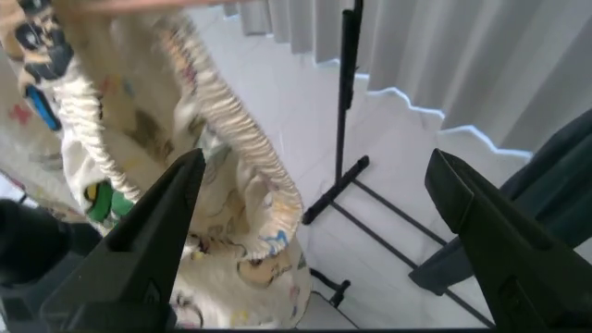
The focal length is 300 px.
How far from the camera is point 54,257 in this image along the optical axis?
1.169 feet

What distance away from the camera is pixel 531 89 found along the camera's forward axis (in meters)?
1.064

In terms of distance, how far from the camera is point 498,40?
3.431 feet

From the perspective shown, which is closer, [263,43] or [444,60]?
[444,60]

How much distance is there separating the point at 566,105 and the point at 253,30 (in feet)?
5.429

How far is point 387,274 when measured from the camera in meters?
1.042

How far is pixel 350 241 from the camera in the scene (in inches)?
44.03

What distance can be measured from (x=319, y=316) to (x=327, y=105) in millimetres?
1054

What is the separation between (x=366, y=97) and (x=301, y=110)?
0.351m

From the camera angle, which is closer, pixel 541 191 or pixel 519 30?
pixel 541 191

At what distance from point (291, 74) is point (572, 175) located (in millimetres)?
1439

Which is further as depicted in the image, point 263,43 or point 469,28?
point 263,43

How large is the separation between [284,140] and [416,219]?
0.679 m

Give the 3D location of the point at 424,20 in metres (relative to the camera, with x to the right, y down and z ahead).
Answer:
(0.534, -0.596, 1.205)

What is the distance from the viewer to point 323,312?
2.489 feet

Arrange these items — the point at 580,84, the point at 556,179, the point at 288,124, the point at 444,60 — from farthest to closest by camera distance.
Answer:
1. the point at 288,124
2. the point at 444,60
3. the point at 580,84
4. the point at 556,179

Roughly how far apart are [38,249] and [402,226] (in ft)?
3.533

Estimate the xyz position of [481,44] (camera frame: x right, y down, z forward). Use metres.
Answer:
(0.695, -0.450, 1.085)

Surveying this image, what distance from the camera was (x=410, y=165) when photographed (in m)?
1.301

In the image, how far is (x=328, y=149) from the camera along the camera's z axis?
54.44 inches

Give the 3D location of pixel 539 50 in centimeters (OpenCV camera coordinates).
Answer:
(82.4, -38.9, 98.0)

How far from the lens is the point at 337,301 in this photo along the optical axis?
86.9cm

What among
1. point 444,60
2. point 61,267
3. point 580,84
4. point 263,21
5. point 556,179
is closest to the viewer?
point 61,267
